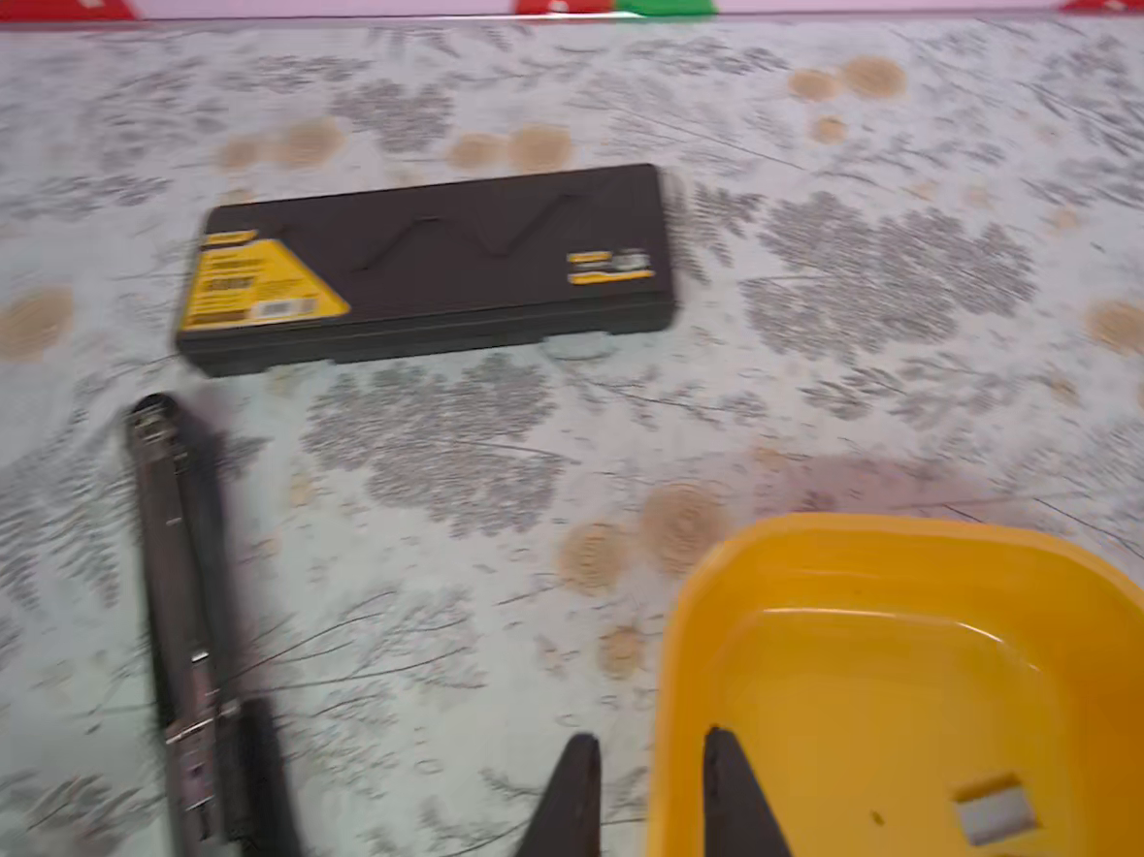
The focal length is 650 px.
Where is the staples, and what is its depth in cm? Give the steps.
Pixel: (994, 810)
Opposite edges: (962, 826), (1031, 805)
Apparent span = √((1031 − 962)² + (826 − 805)²) = 72 px
Real span ≈ 2.6 cm
Distance from the camera = focal length × real span ÷ apparent span = 650 × 2.6 ÷ 72 = 23.5 cm
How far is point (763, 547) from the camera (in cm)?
22.3
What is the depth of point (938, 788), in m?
0.237
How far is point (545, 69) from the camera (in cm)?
43.0
